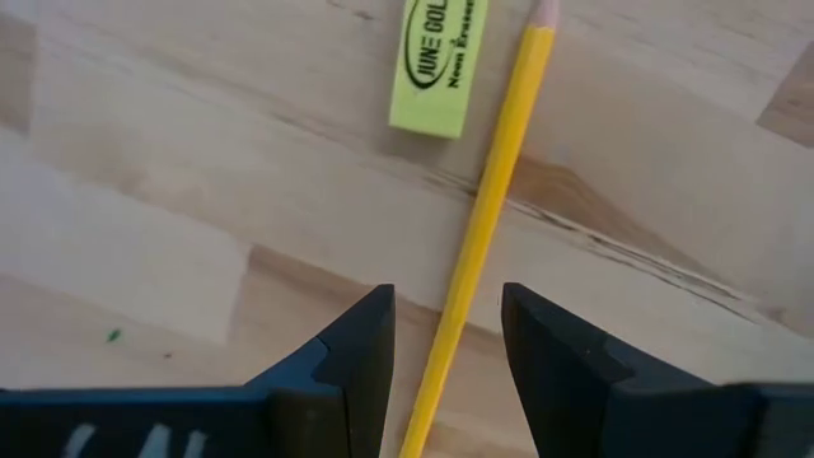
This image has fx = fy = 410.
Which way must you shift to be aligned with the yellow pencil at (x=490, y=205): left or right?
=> right
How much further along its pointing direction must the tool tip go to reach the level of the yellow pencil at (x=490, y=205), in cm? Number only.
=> 1.5
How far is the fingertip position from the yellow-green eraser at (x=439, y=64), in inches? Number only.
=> 2.4
